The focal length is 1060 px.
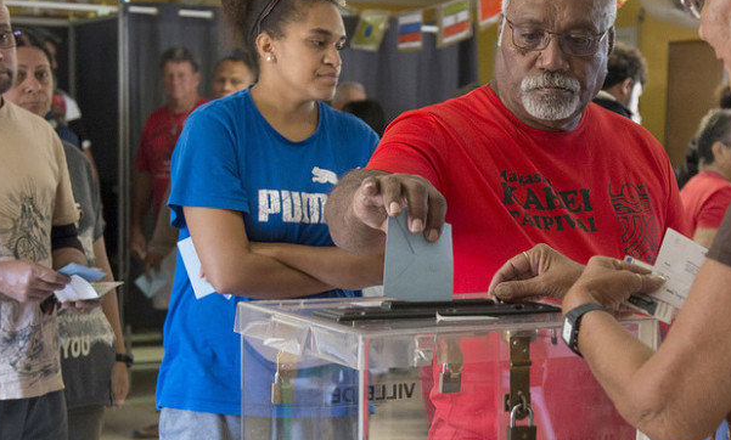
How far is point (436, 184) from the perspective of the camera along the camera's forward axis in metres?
1.61

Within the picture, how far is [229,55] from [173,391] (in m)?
4.14

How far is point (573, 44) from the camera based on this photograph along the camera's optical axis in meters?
1.72

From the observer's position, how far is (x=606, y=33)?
176 cm

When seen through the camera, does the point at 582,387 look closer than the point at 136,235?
Yes

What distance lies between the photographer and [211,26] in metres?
6.46

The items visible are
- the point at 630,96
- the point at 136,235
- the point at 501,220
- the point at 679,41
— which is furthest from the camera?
the point at 679,41

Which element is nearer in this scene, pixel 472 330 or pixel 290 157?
pixel 472 330

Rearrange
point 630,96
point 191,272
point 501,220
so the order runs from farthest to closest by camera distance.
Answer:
point 630,96 → point 191,272 → point 501,220

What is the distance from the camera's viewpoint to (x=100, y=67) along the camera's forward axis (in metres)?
6.46

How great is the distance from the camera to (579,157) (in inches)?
68.8

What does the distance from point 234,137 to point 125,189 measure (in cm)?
437

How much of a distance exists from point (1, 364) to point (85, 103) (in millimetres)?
4609

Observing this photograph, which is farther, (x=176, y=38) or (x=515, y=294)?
(x=176, y=38)

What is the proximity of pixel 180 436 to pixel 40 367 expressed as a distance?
1.51ft

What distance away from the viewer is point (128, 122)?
6.23 meters

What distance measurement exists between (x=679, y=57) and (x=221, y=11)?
8599mm

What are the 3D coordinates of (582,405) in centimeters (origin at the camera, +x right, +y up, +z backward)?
(25, -22, -125)

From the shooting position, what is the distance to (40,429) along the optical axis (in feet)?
7.53

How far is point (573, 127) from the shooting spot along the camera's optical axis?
70.0 inches

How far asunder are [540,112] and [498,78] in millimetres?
133

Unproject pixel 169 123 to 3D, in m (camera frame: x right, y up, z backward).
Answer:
(-1.09, 0.54, -5.86)

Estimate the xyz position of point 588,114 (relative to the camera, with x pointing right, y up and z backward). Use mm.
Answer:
(386, 183, -1828)
